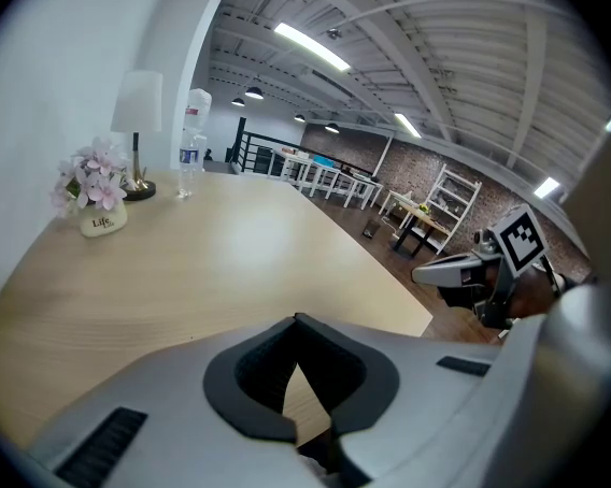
Of the spot at x=212, y=110 and the spot at x=388, y=147, the camera is farther from the spot at x=388, y=147.
The estimated depth of the spot at x=275, y=336 from the camera is 8 centimeters.
The z-distance from the camera to the spot at x=435, y=246 is 422 centimeters.
